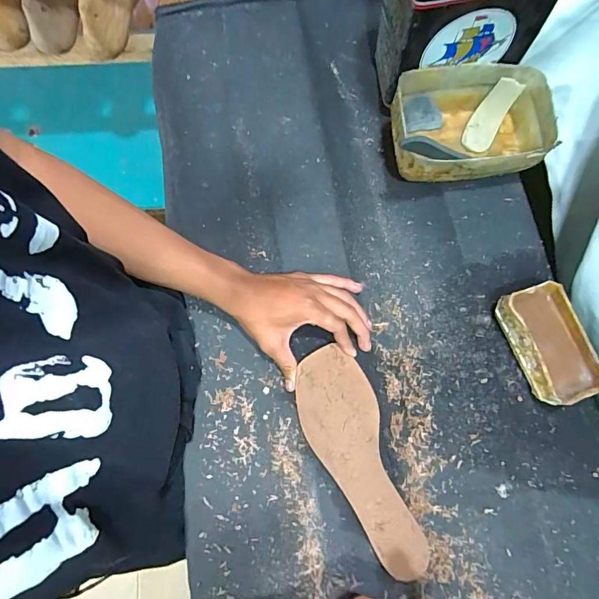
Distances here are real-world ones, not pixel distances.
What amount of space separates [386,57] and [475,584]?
62.2 centimetres

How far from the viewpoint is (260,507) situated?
1.399 ft

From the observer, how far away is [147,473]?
31.7 centimetres

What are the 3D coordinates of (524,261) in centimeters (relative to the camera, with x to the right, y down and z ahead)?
(27.3, -4.6, 48.6)

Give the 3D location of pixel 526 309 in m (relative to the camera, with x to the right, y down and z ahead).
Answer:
(0.265, 0.011, 0.467)

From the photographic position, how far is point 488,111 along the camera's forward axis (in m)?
0.510

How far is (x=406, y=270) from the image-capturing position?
0.516m

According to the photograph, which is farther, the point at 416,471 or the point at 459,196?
the point at 459,196

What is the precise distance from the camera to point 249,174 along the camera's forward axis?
531mm

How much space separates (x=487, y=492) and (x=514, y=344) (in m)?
0.165

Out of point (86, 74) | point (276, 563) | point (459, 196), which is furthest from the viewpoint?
point (86, 74)

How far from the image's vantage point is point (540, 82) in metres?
0.473

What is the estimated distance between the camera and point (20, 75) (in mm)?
844

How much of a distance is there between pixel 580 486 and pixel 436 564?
174 mm

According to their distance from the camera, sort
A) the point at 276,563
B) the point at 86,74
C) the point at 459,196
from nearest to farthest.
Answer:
the point at 276,563 → the point at 459,196 → the point at 86,74

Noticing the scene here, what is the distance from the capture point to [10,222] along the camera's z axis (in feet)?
0.736

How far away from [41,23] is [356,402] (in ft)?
2.190

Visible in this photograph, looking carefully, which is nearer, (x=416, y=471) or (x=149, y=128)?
(x=416, y=471)

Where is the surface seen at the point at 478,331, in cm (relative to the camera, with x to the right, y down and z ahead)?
(21.2, 3.7, 47.3)

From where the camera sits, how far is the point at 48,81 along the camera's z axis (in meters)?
0.848

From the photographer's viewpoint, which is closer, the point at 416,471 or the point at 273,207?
the point at 416,471

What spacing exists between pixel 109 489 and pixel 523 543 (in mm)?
416

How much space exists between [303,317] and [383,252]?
0.165 metres
